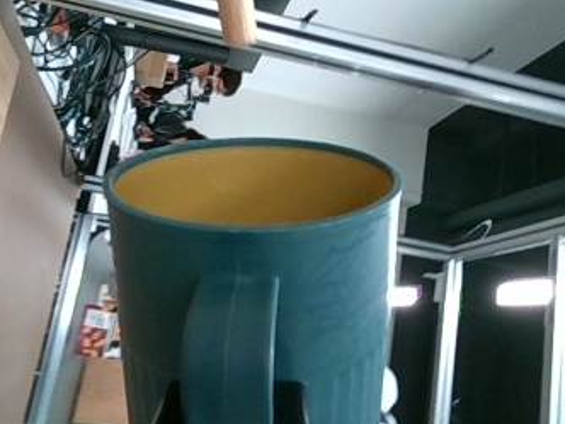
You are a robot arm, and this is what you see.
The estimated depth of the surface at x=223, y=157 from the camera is 19.7 cm.
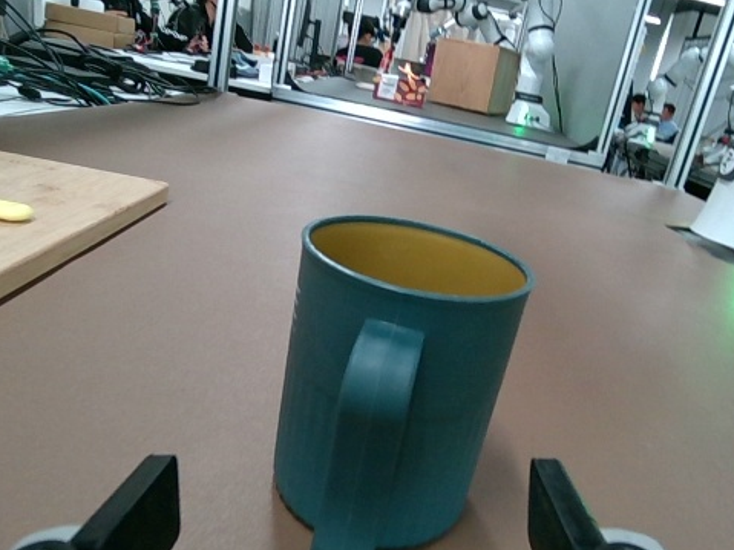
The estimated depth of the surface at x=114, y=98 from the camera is 105.3 cm.
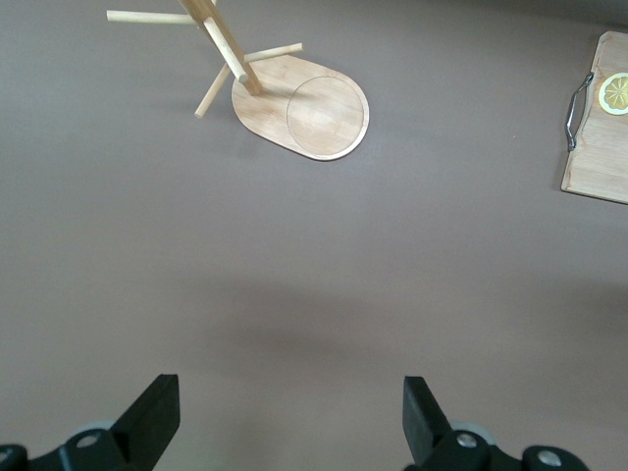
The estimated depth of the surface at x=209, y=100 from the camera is 44.7 cm.
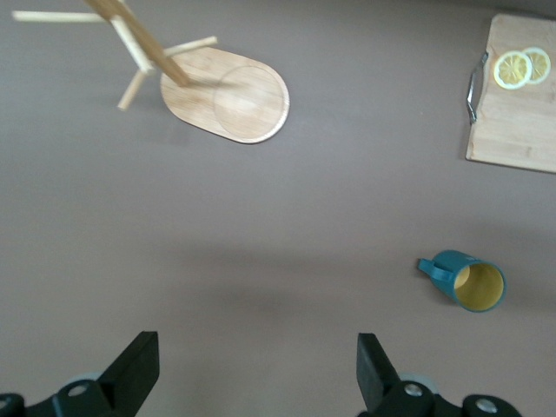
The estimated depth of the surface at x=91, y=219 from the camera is 58.8 cm.
